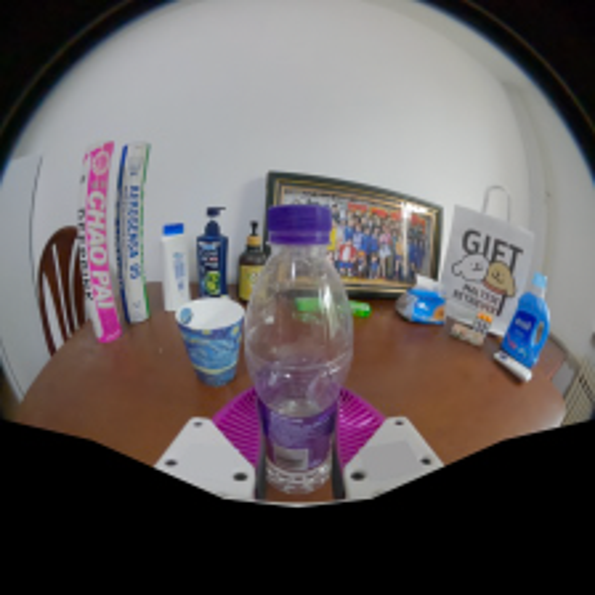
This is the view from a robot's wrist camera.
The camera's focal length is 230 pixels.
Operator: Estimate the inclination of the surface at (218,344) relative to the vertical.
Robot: 11°
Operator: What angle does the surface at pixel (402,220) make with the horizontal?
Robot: 81°
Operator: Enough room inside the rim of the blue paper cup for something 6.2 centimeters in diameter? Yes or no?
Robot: yes
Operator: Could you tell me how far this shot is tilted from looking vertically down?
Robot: 68°
